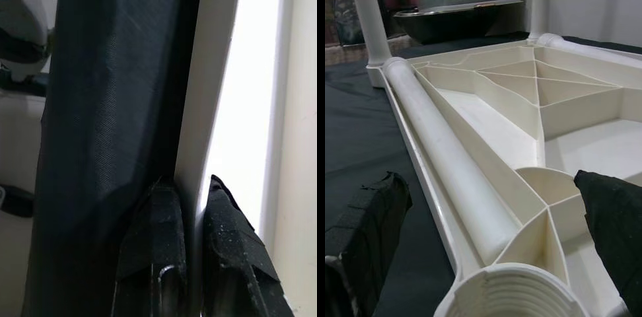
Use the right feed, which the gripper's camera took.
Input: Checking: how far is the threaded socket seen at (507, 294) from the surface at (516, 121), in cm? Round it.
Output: Close to 22 cm.
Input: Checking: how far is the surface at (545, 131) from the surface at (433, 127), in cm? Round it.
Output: Close to 11 cm.
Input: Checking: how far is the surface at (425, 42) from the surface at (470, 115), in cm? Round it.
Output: Close to 67 cm.
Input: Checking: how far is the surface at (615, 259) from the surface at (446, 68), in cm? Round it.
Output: Close to 38 cm.
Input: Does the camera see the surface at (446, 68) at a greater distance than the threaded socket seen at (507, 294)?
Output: yes
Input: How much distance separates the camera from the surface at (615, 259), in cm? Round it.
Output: Roughly 8 cm.
